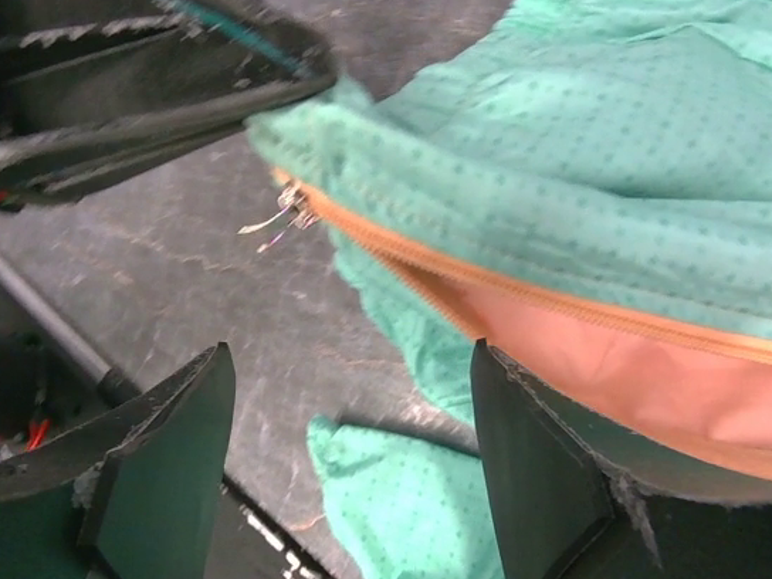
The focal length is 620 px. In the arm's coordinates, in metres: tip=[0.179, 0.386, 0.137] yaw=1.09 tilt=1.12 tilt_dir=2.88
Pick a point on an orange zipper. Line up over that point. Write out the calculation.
Orange zipper: at (740, 345)
Where the gripper would land: (479, 378)
Gap right in the picture: about 0.088 m
Gap up in the picture: about 0.004 m
Picture right, in the arm's axes = (cos(yaw), sin(yaw)) = (cos(1.09), sin(1.09)) = (0.462, 0.887)
Picture up, in the arm's axes = (-sin(yaw), cos(yaw)) = (-0.887, 0.462)
Move = gap right * picture right + gap up * picture up = 0.088 * (0.462, 0.887) + 0.004 * (-0.887, 0.462) = (0.037, 0.080) m
Target = tip + move = (0.179, 0.386) + (0.037, 0.080) = (0.216, 0.466) m
Length of the move = sqrt(0.037^2 + 0.080^2) = 0.088 m
Lined up to begin with (within 0.02 m)? 0.088 >= 0.02, so no
